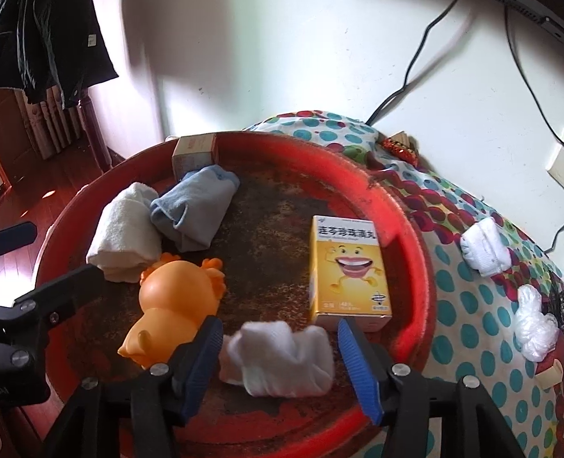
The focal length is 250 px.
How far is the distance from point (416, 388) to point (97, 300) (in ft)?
0.718

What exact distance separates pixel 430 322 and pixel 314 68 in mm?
425

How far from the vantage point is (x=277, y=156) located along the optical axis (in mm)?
293

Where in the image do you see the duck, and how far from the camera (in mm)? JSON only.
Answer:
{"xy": [172, 297], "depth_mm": 128}

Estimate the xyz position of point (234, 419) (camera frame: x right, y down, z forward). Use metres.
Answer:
(-0.029, 0.113, 0.117)

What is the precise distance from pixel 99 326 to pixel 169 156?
0.661 ft

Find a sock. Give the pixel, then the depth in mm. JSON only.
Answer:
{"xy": [279, 357], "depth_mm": 117}

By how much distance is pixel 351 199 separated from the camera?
0.260 metres

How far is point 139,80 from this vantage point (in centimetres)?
71.7

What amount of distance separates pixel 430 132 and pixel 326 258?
11.96 inches

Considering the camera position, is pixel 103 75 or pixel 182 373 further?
pixel 103 75

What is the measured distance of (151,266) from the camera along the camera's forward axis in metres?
0.155

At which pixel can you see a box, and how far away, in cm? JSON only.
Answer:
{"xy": [193, 152], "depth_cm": 23.3}

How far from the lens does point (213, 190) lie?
204 millimetres

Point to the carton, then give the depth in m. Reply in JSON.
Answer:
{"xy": [347, 273], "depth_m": 0.163}

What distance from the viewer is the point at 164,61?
0.585 metres

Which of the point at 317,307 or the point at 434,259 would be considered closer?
the point at 317,307

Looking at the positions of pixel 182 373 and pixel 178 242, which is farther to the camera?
pixel 178 242

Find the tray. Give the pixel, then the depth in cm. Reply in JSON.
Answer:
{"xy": [414, 232], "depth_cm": 18.6}

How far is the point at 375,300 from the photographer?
14.9cm

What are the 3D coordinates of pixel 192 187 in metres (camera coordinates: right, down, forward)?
(-0.070, -0.034, 0.189)

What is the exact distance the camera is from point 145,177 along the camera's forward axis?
25.9 cm
